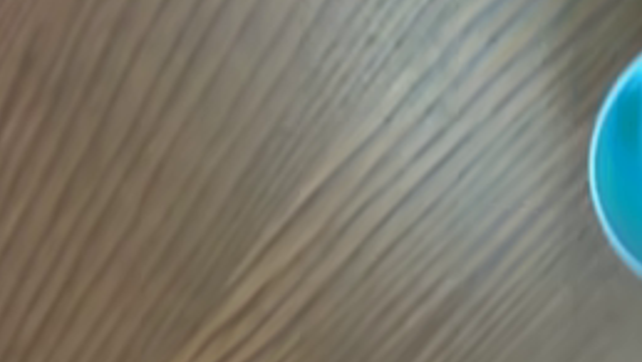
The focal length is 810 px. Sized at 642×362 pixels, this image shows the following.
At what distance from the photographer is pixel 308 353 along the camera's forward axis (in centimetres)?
34.2

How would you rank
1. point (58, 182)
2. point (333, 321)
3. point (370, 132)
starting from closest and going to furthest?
1. point (370, 132)
2. point (333, 321)
3. point (58, 182)

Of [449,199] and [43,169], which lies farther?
[43,169]

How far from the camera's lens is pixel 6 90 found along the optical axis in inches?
13.90

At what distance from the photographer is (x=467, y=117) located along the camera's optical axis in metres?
0.30

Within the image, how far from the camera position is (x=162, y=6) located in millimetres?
322

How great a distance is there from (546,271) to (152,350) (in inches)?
6.99

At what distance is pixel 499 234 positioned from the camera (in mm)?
304

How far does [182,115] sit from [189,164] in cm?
2.0

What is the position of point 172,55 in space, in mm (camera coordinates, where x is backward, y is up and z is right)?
(-327, 47, -55)

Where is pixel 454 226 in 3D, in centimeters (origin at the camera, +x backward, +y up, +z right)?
(-30.8, -1.8, 5.2)

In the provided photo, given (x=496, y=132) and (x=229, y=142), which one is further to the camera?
(x=229, y=142)

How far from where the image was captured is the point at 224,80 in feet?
1.06

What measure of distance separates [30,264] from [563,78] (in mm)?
241

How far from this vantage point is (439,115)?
0.30 metres

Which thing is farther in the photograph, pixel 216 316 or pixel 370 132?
pixel 216 316

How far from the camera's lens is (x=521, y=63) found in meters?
0.29

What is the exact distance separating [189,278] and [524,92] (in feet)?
0.53

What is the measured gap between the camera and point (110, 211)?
0.35 m

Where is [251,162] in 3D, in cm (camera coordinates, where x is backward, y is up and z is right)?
(-32.8, 0.7, -2.6)

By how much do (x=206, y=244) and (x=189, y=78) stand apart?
6.8cm

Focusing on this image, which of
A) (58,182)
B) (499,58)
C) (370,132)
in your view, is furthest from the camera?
(58,182)

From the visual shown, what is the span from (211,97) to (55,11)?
0.07 meters
